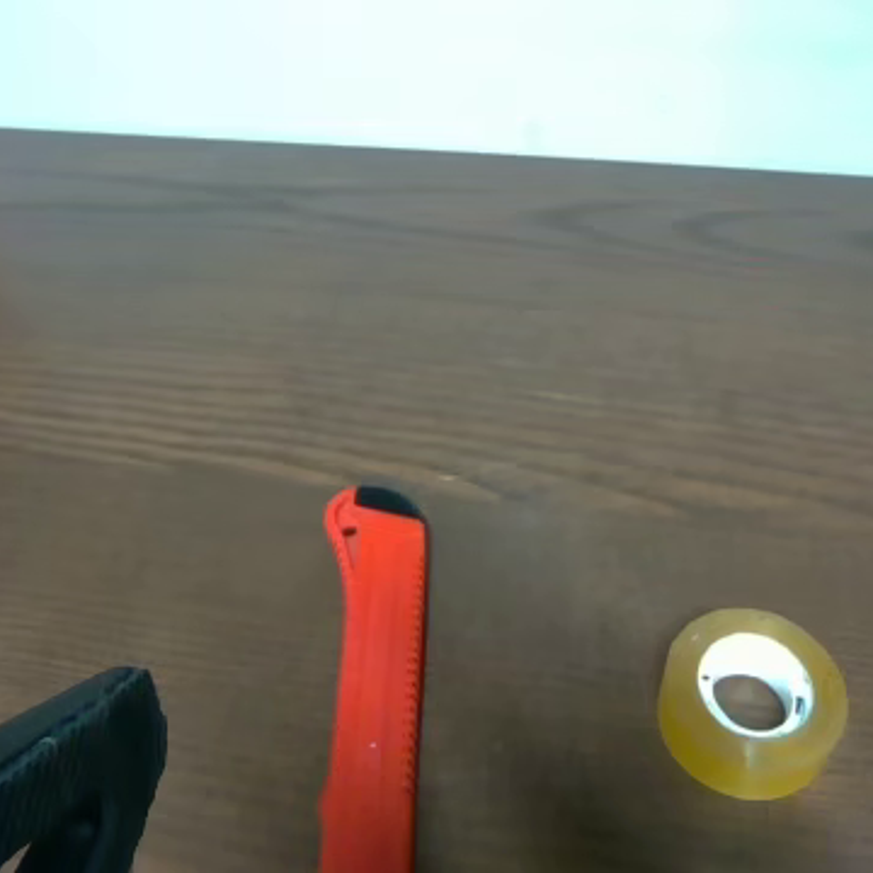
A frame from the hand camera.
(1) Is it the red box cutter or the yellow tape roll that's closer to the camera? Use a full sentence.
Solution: For the red box cutter versus the yellow tape roll, closer to the camera is the yellow tape roll.
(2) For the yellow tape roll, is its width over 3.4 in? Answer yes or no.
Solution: No
